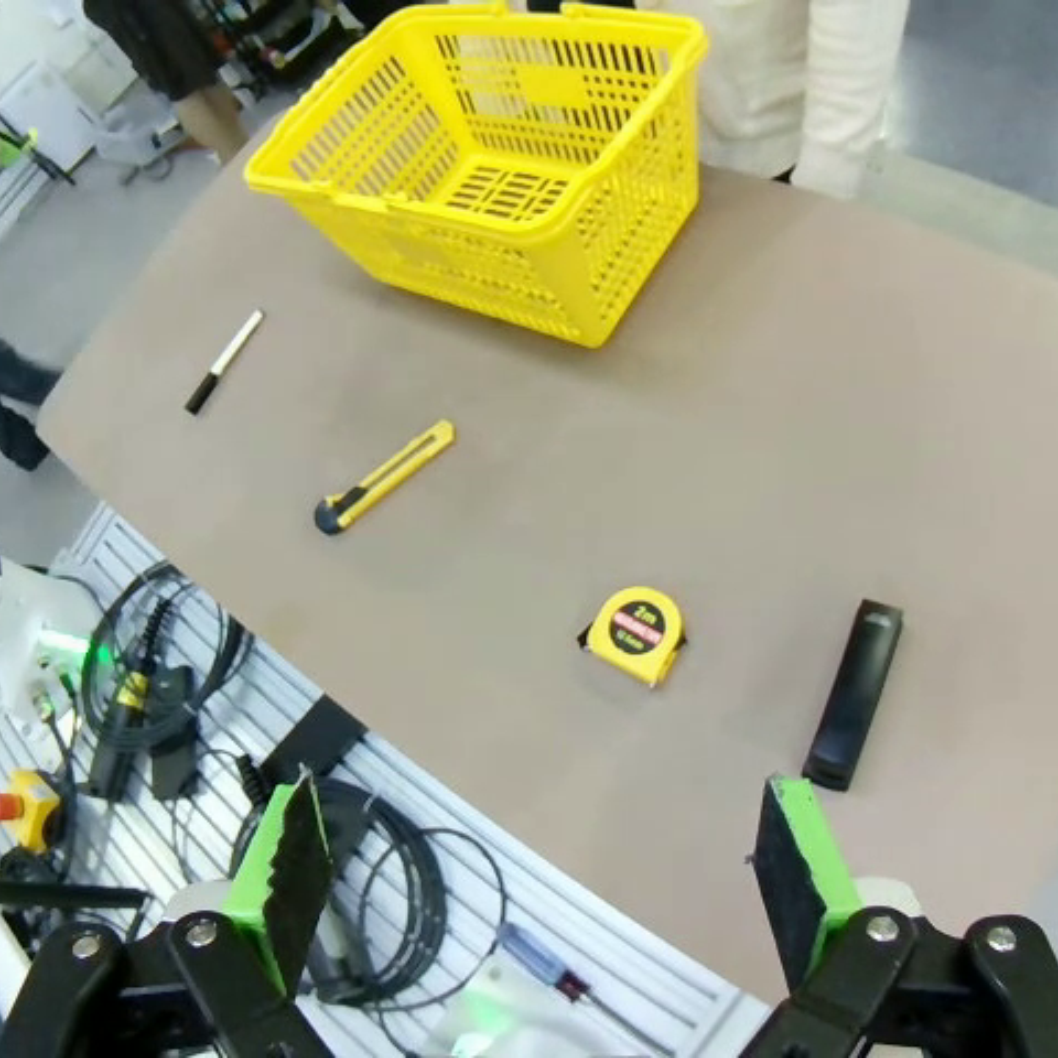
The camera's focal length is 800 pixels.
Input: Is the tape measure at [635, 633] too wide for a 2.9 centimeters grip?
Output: yes
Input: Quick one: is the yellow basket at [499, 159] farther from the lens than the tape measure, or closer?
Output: farther
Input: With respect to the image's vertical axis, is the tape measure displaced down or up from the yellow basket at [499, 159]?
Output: down
